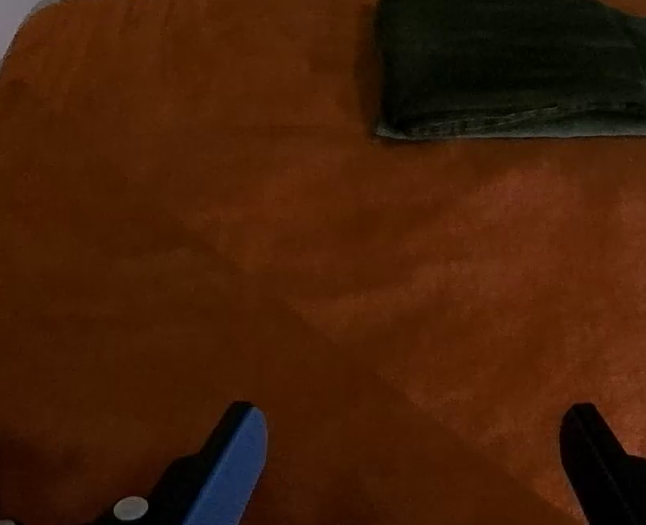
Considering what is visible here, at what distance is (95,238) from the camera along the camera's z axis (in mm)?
546

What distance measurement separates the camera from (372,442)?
1.379 ft

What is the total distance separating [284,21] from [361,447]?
0.629m

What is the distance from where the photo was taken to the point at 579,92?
0.527 metres

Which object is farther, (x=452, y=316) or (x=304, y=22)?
(x=304, y=22)

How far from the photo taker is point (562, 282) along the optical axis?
46.7 centimetres

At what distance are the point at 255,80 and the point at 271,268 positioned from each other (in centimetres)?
29.7

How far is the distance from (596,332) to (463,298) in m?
0.142

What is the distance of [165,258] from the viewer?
1.720ft

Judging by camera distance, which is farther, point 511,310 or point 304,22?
point 304,22

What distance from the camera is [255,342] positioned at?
47.5cm

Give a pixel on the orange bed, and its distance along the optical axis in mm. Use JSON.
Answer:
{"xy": [337, 254], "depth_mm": 511}

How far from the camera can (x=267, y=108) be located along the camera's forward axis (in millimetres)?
623

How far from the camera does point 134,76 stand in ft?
2.255

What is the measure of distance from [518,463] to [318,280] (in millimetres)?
261

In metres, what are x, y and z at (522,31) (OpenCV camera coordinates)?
(0.261, -0.322, 0.590)

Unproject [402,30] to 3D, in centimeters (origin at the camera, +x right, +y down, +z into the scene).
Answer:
(9.5, -31.1, 60.6)
